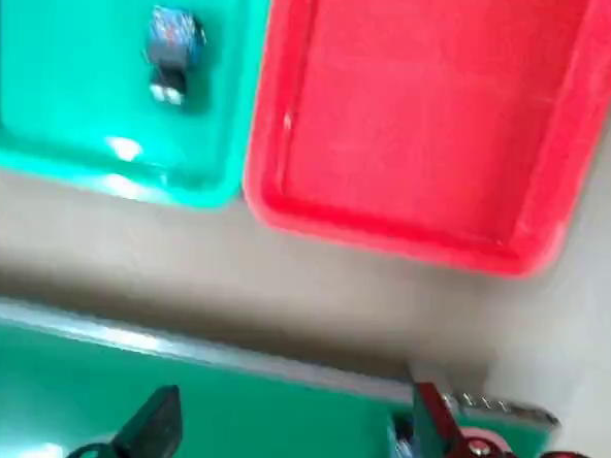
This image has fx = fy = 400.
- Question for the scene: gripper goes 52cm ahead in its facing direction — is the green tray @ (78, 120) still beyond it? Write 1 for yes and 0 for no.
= 0
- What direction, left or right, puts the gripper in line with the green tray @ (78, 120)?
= left
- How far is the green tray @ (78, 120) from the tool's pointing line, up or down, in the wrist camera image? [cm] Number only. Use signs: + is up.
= 14.3
